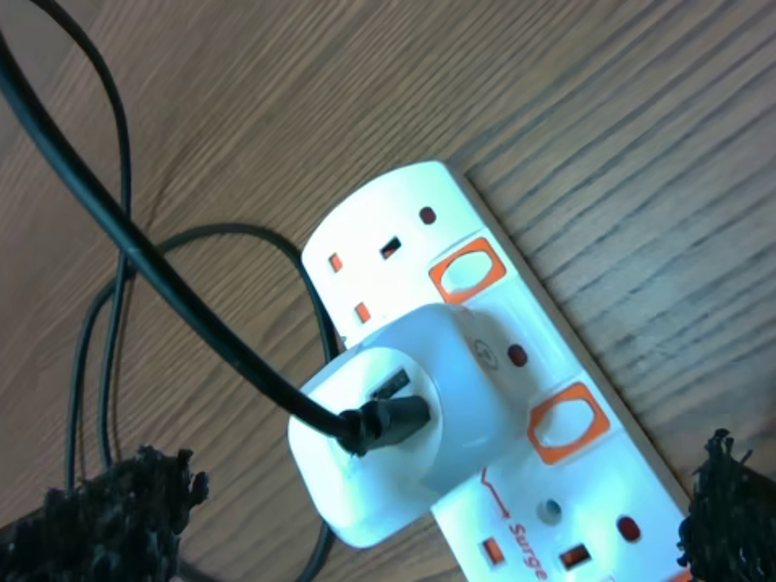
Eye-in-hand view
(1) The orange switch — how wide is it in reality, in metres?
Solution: Roughly 0.021 m.
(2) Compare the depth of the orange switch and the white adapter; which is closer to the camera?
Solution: I'd say the white adapter.
